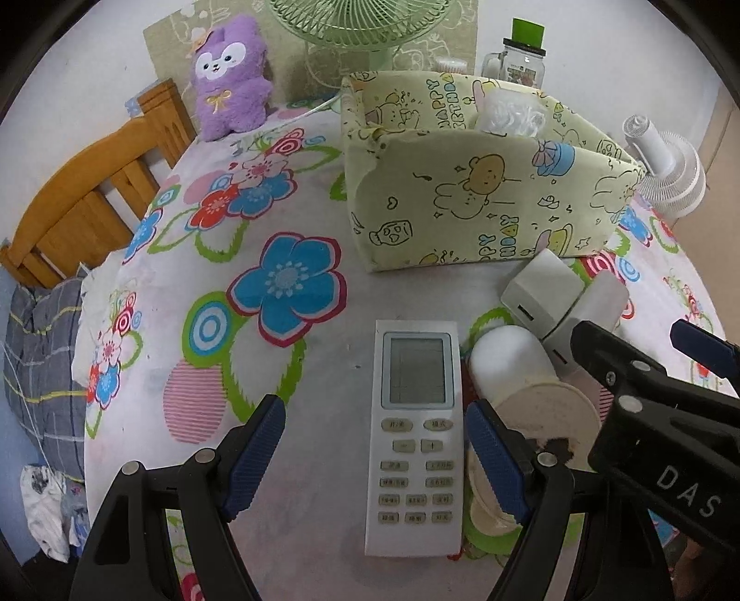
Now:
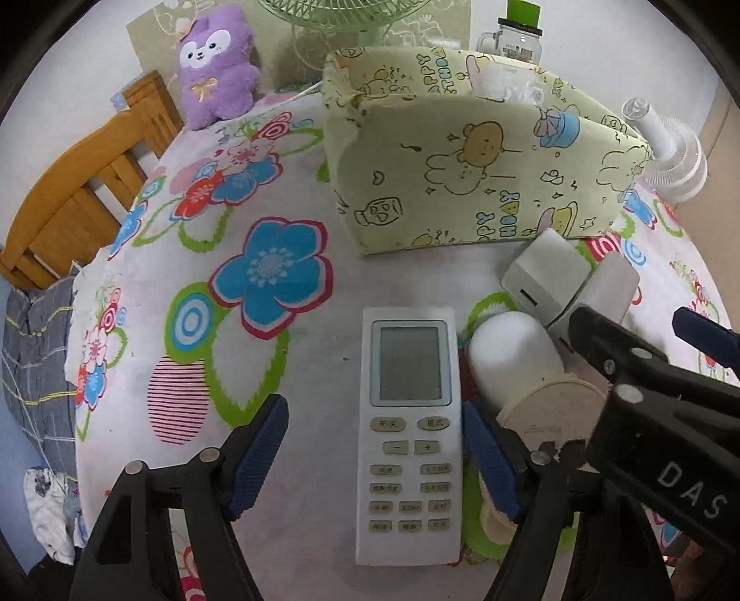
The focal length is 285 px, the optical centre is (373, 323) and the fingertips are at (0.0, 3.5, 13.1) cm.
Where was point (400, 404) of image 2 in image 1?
[408, 407]
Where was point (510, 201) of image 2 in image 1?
[510, 224]
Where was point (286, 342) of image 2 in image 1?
[302, 350]
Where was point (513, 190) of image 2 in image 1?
[512, 214]
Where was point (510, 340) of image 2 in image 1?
[508, 352]
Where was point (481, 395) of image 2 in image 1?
[483, 400]
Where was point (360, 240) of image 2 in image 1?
[373, 258]
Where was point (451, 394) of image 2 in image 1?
[453, 398]
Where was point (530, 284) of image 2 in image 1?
[527, 300]
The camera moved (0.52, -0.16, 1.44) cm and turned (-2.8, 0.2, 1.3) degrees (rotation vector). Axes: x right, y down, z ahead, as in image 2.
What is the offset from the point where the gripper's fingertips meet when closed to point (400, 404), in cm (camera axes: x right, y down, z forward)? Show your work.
Match in image 1: (408, 407)
Lens distortion: small
Without the rotation = (408, 407) rotated by (2.8, -0.2, -1.3) degrees = (408, 391)
Disparity in y = 391 - 404 = -13 px
Pixels from centre = 391 - 323 = 68 px
Depth = (focal length * move down - pixels from centre * move ahead) / disparity = (285 * (-0.16) - 68 * 1.44) / (-13) = (-45.6 - 97.92) / (-13) = -143.52 / (-13) = 11.0 cm
Right of the camera ≈ 1.1 cm
Down from the camera ≈ 3.3 cm
Offset = (right, down, depth) - fingertips = (1.1, 3.3, 11.0) - (0.0, 3.5, 13.1) = (1.1, -0.2, -2.1) cm
Between the fingers? yes
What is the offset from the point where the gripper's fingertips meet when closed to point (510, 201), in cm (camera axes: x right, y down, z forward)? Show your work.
Match in image 1: (510, 224)
Lens distortion: too large to triangulate
Estimated depth ≈ 13.0 cm
Right of the camera ≈ 7.4 cm
Down from the camera ≈ -6.6 cm
Offset = (right, down, depth) - fingertips = (7.4, -6.6, 13.0) - (0.0, 3.5, 13.1) = (7.4, -10.1, -0.1) cm
Between the fingers? no
